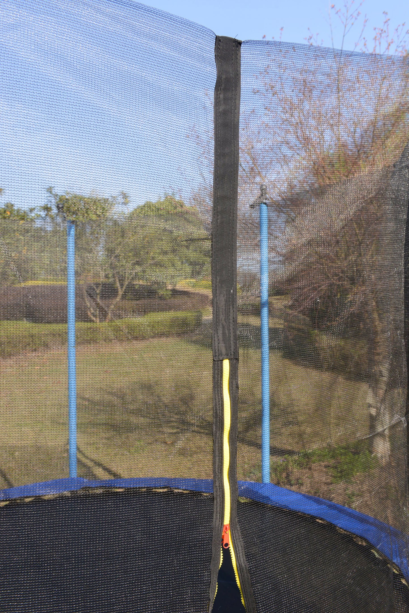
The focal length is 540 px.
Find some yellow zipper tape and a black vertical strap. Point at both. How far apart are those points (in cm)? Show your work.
Yellow zipper tape: at (227, 461), depth ≈ 146.0 cm
Black vertical strap: at (226, 198), depth ≈ 148.0 cm
Offset in the image plane ≈ 72.0 cm
Depth offset = 148.0 - 146.0 = 2.0 cm
Distance = sqrt(offset in the image plane^2 + depth offset^2) = sqrt(72.0^2 + 2.0^2) = 72.0 cm
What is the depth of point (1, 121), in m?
1.30
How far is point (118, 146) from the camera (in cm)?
141.0
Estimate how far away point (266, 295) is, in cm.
156.6
